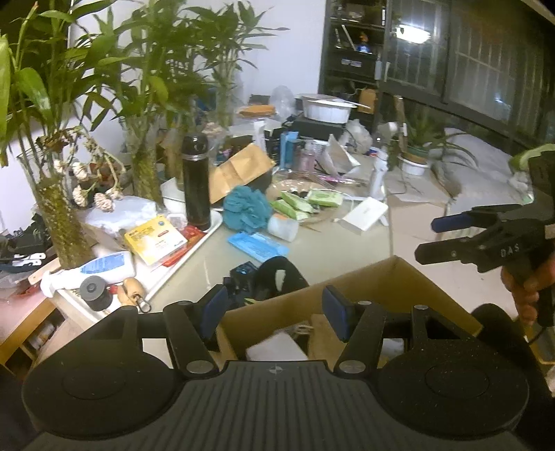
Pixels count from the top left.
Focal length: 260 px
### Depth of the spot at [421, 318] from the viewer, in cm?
8.2cm.

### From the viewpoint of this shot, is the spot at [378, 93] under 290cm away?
Yes.

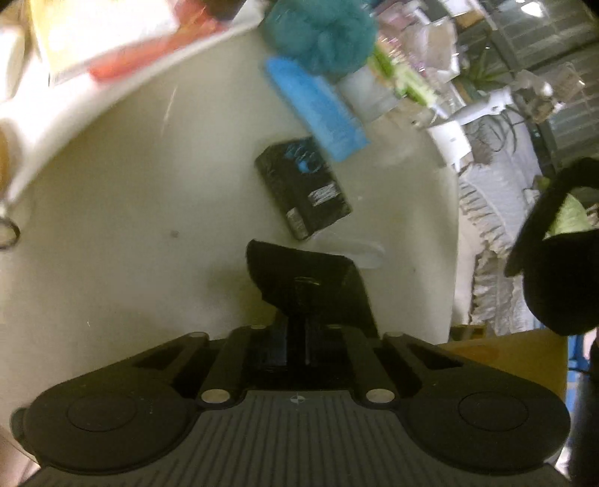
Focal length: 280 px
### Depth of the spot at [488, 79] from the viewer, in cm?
114.6cm.

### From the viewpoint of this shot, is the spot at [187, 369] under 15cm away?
Yes.

